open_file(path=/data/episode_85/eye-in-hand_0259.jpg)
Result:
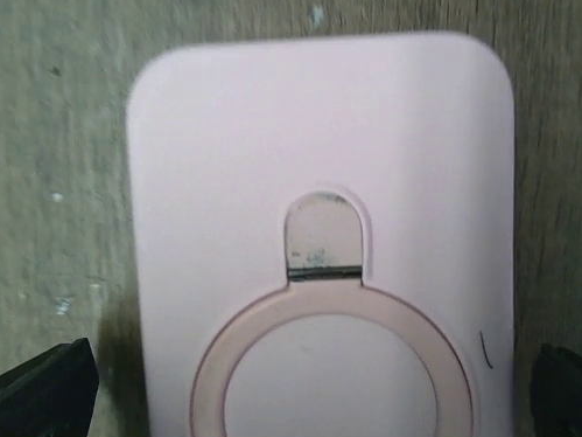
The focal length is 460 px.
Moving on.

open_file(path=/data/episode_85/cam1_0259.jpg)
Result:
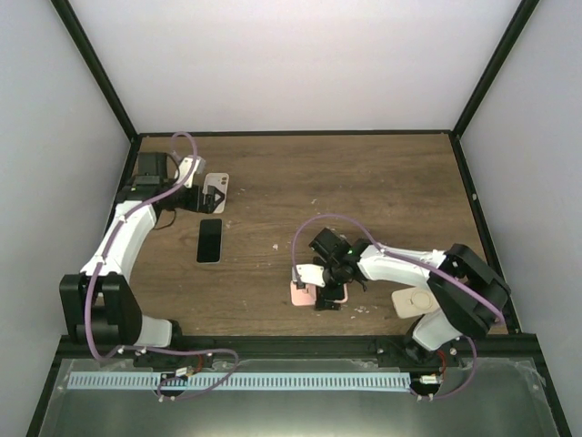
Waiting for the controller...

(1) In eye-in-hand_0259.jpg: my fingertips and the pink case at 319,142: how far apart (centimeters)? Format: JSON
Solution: {"estimate_cm": 4.8}
